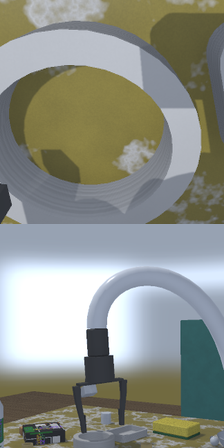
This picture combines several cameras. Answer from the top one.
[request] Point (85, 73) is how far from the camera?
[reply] 114 mm, roughly.
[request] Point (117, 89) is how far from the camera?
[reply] 117 mm, roughly.
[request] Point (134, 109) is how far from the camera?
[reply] 121 mm, roughly.
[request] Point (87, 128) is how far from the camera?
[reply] 127 mm, roughly.
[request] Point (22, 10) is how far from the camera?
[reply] 104 mm, roughly.
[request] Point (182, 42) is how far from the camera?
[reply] 106 mm, roughly.
